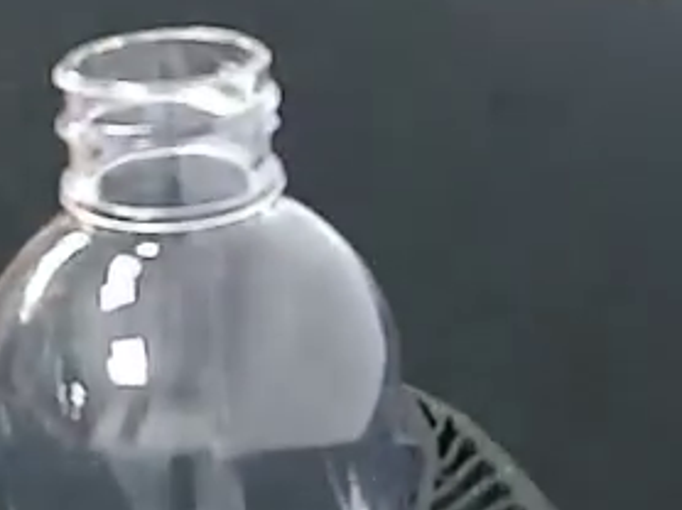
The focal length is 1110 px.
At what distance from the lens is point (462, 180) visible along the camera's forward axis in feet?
1.191

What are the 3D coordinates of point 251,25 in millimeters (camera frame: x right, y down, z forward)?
(-33, -84, 407)

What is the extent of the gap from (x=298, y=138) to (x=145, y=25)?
0.261 ft

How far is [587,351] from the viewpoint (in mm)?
320

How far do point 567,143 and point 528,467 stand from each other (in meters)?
0.135

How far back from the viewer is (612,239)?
1.162ft

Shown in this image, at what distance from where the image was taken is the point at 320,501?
0.420ft

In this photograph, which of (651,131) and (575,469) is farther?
(651,131)

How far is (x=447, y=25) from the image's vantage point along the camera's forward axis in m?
0.424

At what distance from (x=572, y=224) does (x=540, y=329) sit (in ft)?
0.156

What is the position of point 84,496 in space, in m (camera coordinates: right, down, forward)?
(-0.029, 0.028, 0.125)

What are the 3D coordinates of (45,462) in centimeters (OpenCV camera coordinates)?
(-3.4, 2.4, 12.5)

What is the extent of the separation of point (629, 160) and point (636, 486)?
130 mm

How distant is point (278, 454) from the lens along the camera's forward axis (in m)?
0.124

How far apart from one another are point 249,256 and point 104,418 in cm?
2.4

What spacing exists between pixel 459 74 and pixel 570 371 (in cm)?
13.2

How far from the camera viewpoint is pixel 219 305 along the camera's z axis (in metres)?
0.124

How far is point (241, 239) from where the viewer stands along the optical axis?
0.126 metres

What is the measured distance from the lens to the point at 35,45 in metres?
0.382
